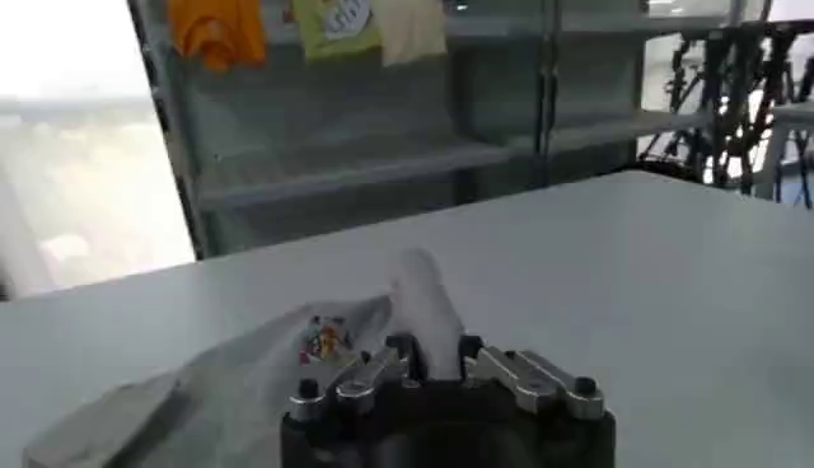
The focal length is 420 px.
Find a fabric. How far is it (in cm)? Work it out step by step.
Pixel: (219, 33)
Edges: (172, 36), (265, 36)
Span in the image = 265 - 172 = 93 px
Physical span ≈ 18.7 cm
Distance = focal length · physical span / span in the image = 420 · 18.7 / 93 = 84.5 cm
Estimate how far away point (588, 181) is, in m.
0.753
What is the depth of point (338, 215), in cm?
152.1
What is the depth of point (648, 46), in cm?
189.8
